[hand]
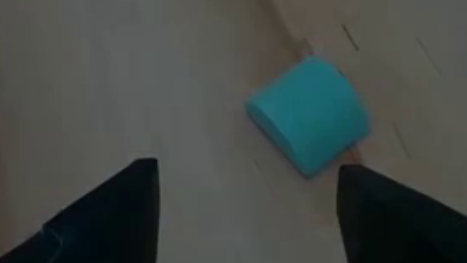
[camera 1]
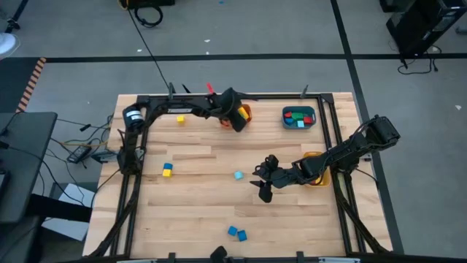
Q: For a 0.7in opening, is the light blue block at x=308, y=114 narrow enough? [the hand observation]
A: no
